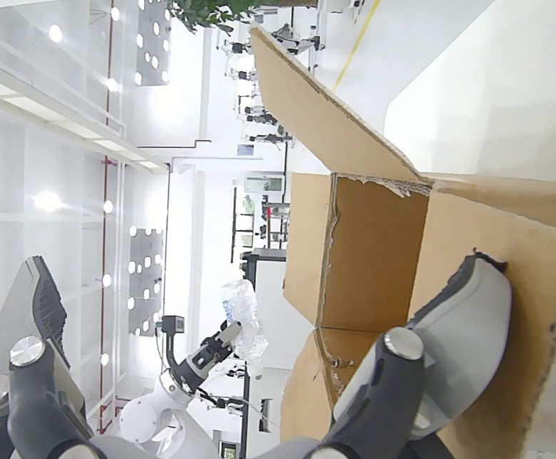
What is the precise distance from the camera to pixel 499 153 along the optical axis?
42.1 cm

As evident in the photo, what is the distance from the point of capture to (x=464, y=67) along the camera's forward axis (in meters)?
0.503

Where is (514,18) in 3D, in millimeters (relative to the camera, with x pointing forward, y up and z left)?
(396, 223, -253)

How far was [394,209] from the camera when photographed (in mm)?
482

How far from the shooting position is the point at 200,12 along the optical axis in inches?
94.30

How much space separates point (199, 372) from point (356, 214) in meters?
0.386

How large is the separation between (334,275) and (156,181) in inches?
220.33

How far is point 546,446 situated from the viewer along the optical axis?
0.686ft

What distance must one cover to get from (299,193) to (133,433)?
1.608 ft

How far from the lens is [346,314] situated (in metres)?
0.497

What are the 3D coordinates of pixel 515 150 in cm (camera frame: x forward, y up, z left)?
(39.6, 7.8, -24.3)

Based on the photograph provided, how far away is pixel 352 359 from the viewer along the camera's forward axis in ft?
1.423

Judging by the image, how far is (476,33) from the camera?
1.557ft

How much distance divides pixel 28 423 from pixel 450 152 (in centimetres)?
57.4

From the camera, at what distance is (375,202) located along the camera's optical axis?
0.479 metres

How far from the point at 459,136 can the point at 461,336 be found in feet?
1.563

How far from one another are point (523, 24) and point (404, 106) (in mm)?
360

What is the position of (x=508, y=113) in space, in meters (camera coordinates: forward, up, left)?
(0.408, 0.122, -0.245)
